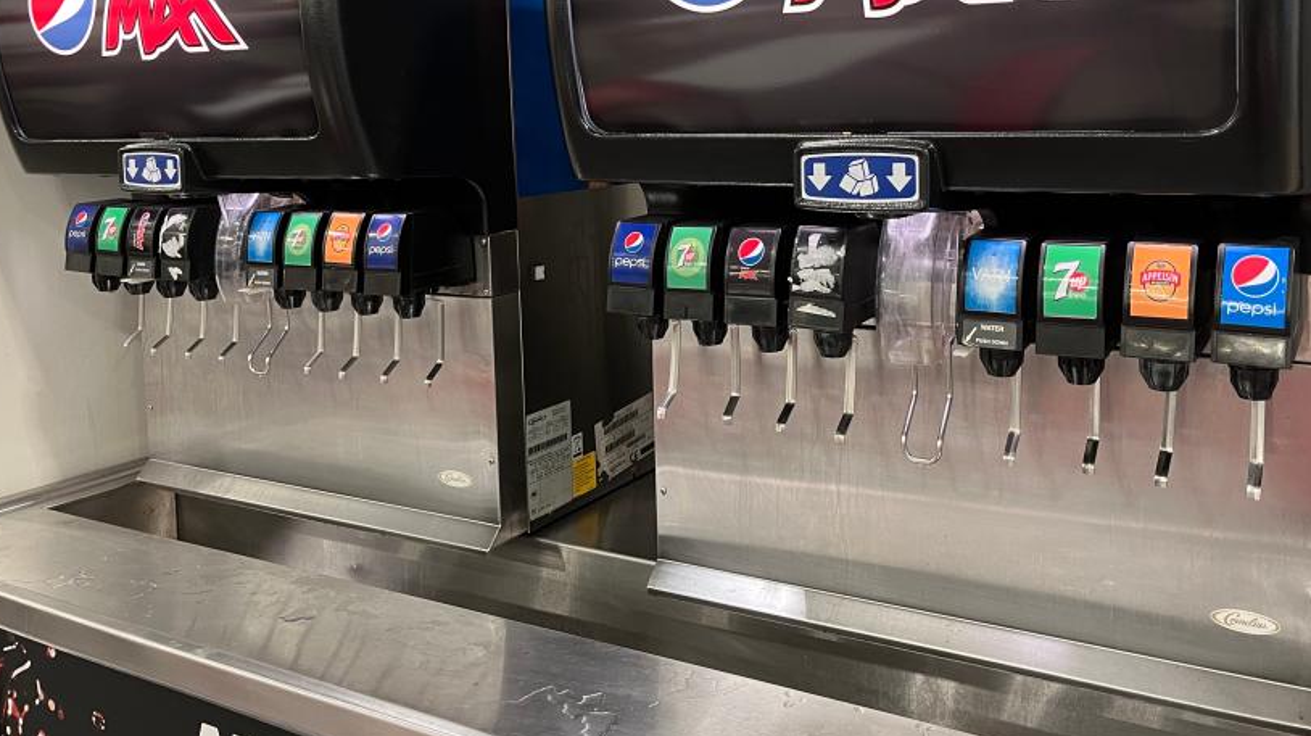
> How far away from the viewer does the metal push lever located at (941, 422) sit? Roughly is fine. Answer in a sentence.
The camera is separated from the metal push lever located at (941, 422) by 1.7 m.
> I'd like the distance from the camera to the metal panel located at (1012, 522). Roughly is fine. Answer in a sentence.
The image puts the metal panel located at (1012, 522) at a depth of 1.7 m.
> Depth to the point at (504, 390), please. Roughly is fine. Answer in a sentence.
Along the camera's viewing axis, the point at (504, 390) is 2.1 m out.
> Checking: how far is the stainless steel shelf edge located at (1010, 651) from my camera right now? Roughly is fine. Answer in a sentence.
The camera sees the stainless steel shelf edge located at (1010, 651) at a depth of 1.7 m.
> Distance of the point at (374, 556) from the lens? Roughly is fine. Answer in a sentence.
In camera coordinates, the point at (374, 556) has a depth of 2.2 m.
> What is the depth value of the point at (459, 134)? Roughly is fine. Answer in a sentence.
The range from the camera to the point at (459, 134) is 2.0 m.
> How far away from the viewer does the point at (847, 150) sit? Roughly is fine. Answer in a sentence.
The point at (847, 150) lies at roughly 1.6 m from the camera.
